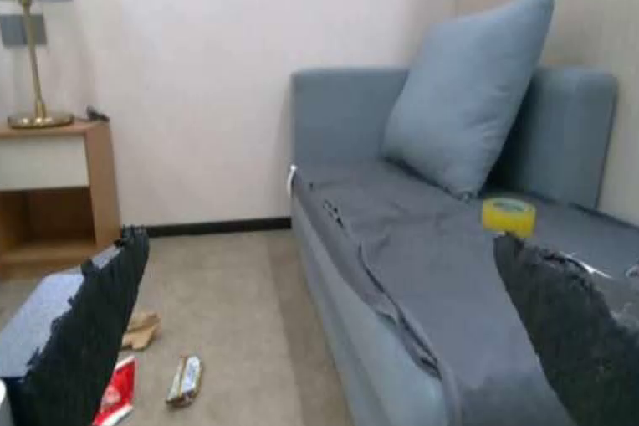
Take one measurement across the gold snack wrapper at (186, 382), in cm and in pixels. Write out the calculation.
True size ~ 14.3 cm
Edge pixels: (178, 406), (196, 356)
Size in pixels = sqrt((196 - 178)**2 + (406 - 356)**2) = 53 px
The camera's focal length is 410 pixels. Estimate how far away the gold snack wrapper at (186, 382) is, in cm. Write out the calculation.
Depth = focal length * true size / size in pixels = 410 * 14.3 / 53 = 110.6 cm
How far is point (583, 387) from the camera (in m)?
0.09
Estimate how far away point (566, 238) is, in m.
0.93
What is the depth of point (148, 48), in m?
1.77
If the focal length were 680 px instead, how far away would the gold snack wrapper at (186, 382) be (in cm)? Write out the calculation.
Depth = focal length * true size / size in pixels = 680 * 14.3 / 53 = 183.5 cm
